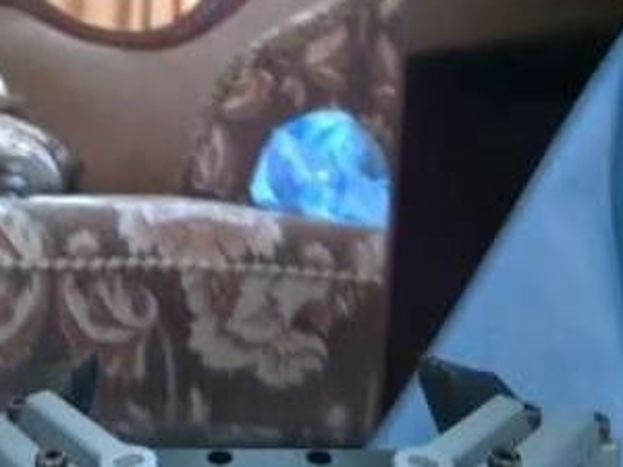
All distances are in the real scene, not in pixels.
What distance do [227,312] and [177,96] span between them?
3.118 ft

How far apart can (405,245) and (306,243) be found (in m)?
0.39

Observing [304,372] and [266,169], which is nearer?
[304,372]

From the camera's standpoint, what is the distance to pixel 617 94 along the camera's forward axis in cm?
24.8

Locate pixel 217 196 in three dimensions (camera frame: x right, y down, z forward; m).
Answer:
(-0.215, -0.064, 1.498)

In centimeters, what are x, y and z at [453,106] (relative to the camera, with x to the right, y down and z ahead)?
(10.1, -7.0, 50.5)

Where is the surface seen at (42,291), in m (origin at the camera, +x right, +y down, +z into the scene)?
(-0.363, 0.060, 0.878)

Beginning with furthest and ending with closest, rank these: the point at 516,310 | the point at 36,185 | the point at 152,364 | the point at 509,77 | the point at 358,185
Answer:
1. the point at 36,185
2. the point at 358,185
3. the point at 152,364
4. the point at 509,77
5. the point at 516,310

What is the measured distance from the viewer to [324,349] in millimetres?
941

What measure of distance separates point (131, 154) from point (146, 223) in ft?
2.62

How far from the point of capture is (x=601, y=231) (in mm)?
235

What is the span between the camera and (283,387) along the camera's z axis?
3.048ft

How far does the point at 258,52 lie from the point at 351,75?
22.2 cm

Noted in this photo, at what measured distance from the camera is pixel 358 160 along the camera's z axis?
1.39 meters

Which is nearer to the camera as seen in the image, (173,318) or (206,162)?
(173,318)

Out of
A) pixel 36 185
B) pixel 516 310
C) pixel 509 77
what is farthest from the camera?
pixel 36 185

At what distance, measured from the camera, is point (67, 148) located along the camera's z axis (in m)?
1.67

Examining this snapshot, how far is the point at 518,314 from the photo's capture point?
24.7cm

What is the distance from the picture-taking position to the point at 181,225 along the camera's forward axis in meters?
0.97

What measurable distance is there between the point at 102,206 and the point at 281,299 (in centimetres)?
29.3

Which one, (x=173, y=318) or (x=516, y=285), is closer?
(x=516, y=285)

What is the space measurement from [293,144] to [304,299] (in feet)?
1.54

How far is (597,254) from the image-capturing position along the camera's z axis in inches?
9.18
